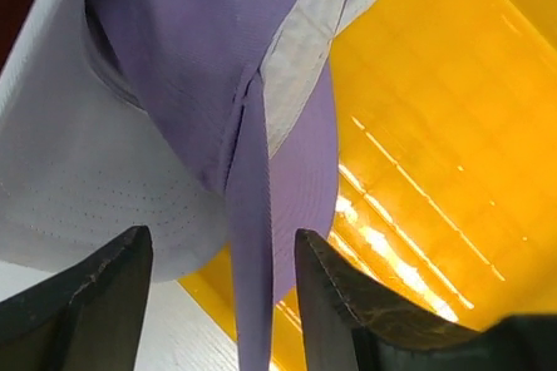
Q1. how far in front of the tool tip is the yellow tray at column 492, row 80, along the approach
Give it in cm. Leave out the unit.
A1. 14.4

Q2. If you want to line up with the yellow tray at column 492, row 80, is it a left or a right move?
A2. right

